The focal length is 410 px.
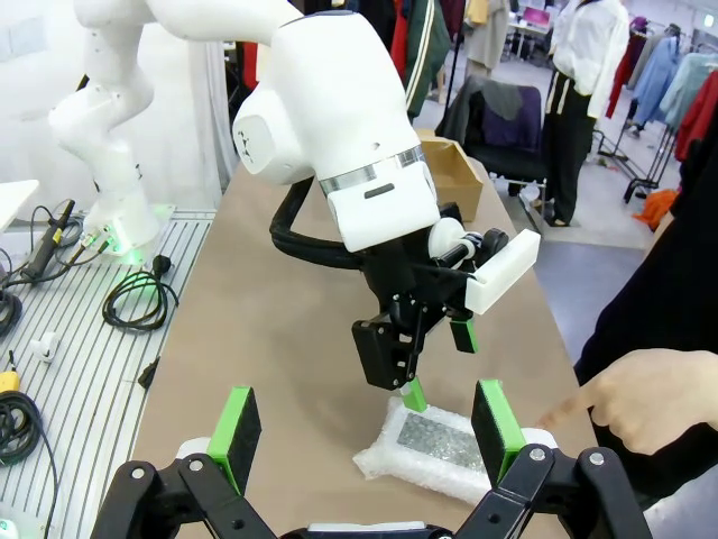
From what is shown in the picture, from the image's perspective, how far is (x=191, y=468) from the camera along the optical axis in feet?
0.297

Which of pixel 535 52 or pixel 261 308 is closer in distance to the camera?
pixel 261 308

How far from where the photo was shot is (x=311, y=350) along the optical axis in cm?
54.9

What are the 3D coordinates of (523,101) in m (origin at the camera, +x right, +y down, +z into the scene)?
(1.037, -1.128, 2.292)

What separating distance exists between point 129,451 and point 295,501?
32.0 centimetres

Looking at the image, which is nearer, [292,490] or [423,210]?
[423,210]

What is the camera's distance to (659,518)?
1.102 meters

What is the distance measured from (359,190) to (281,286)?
1.260ft

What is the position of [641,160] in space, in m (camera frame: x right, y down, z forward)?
(2.783, -1.179, 3.256)

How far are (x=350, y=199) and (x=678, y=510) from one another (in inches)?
73.56

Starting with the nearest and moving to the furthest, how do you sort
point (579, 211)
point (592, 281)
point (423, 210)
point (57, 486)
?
point (423, 210) < point (57, 486) < point (592, 281) < point (579, 211)

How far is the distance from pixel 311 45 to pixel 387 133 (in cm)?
8.3

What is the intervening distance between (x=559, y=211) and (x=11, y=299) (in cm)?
271.8

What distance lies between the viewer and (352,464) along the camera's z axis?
1.426 ft

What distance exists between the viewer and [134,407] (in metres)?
0.588

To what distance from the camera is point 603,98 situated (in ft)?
5.849

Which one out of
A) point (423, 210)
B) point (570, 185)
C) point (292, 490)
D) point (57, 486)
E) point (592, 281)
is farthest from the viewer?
point (570, 185)

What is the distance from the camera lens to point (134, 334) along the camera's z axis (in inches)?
27.57

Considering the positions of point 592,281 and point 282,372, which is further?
point 592,281

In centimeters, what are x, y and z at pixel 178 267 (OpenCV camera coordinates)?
(-39.3, -2.5, 82.9)

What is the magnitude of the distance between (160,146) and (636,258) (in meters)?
2.742

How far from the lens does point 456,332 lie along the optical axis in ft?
1.331

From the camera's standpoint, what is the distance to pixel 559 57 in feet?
6.051
